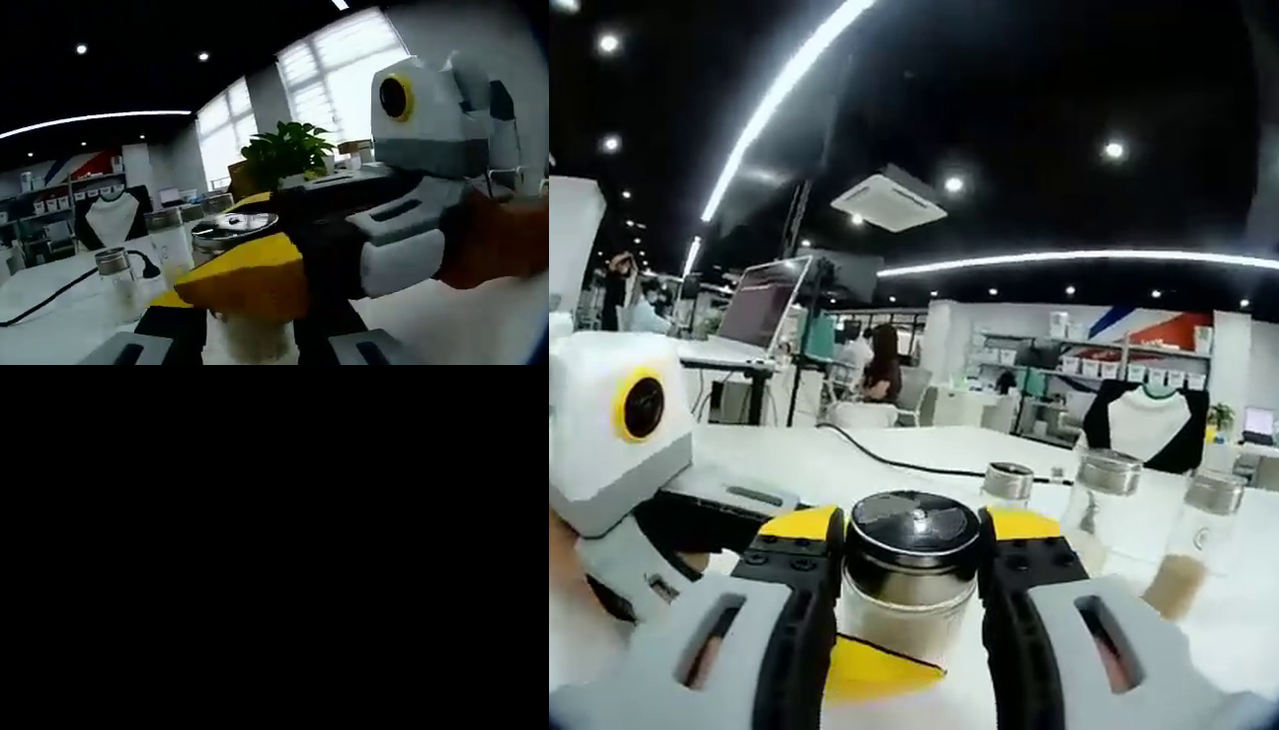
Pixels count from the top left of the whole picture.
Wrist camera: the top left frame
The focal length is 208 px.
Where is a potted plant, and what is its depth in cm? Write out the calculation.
Pixel: (292, 152)
Edge pixels: (247, 164), (326, 140)
Size in the image = √((326 - 247)² + (164 - 140)²) = 83 px
True size ≈ 33.9 cm
Distance = focal length × true size / size in the image = 208 × 33.9 / 83 = 85.0 cm
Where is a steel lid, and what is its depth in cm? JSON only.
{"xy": [228, 226], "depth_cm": 9.2}
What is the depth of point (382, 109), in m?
0.10
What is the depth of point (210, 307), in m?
0.06
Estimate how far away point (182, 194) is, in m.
3.37
